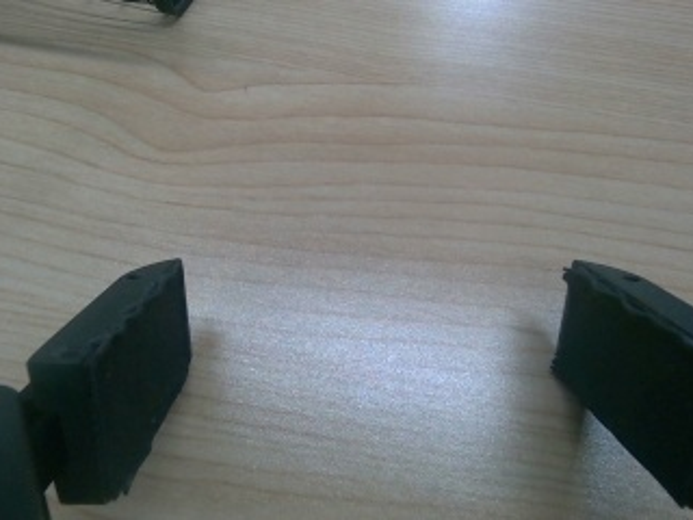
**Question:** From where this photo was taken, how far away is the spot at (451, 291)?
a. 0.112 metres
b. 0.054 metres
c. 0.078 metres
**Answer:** a. 0.112 metres

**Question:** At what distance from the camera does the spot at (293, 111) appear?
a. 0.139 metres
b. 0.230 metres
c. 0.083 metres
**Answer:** a. 0.139 metres

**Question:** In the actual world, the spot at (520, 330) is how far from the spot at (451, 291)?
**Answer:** 0.018 metres

